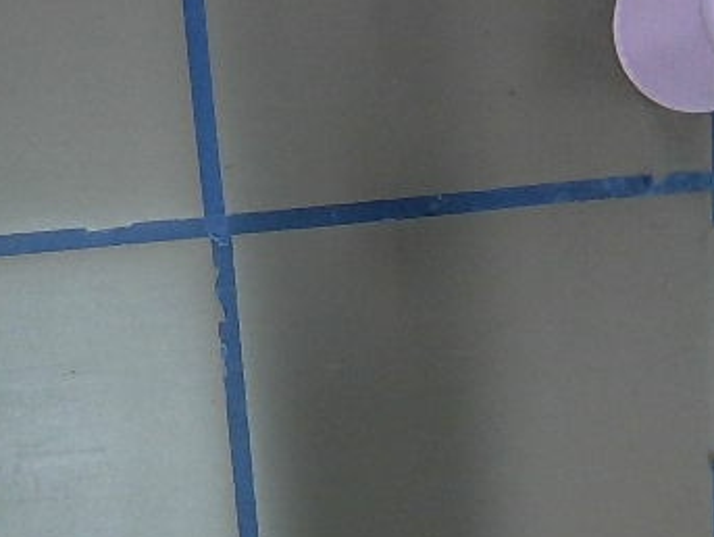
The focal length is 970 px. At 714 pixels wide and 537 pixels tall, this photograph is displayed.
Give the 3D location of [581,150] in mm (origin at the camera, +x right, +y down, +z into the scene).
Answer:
(106, -55, 481)

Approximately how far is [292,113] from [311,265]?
73 mm

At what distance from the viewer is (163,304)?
0.464 m

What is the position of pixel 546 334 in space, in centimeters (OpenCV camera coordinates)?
(9.2, 3.3, 48.7)

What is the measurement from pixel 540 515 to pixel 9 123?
32.6 cm

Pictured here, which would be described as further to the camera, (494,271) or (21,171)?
(494,271)

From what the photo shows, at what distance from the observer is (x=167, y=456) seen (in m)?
0.471

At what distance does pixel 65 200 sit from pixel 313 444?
17.1cm

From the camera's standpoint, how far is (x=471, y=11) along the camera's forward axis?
469 mm

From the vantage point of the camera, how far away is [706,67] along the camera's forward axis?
40.1 centimetres

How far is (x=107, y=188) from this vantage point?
17.97 inches

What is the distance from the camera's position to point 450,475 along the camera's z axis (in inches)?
19.25

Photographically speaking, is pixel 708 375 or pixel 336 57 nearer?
pixel 336 57

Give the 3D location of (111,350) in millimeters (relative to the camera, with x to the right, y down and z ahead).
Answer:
(-120, 40, 463)

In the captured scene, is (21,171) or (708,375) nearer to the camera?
(21,171)

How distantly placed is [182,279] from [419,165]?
0.415 ft

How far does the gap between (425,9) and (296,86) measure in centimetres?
6.9

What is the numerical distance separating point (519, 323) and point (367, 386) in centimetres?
8.0

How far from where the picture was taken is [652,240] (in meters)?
0.489

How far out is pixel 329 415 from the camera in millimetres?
479

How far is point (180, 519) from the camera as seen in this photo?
47.5 cm
